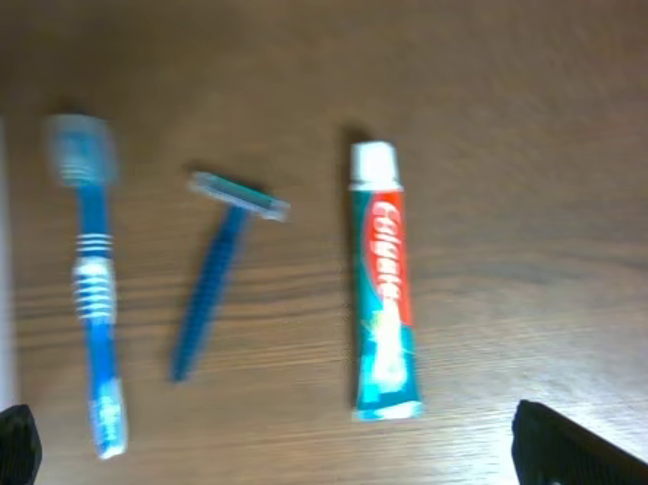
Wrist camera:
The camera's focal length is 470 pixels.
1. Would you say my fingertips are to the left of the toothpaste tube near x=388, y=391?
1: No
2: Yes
2: Yes
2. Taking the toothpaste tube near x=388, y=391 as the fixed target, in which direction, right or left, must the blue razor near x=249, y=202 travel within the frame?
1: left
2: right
2: right
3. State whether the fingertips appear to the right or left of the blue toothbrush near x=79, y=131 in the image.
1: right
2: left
1: right
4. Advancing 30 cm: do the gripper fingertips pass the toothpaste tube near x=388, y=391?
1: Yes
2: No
1: Yes
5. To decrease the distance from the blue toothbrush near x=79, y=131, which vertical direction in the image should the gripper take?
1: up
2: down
1: up
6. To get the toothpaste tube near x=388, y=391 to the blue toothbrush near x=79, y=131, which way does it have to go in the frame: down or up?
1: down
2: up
2: up
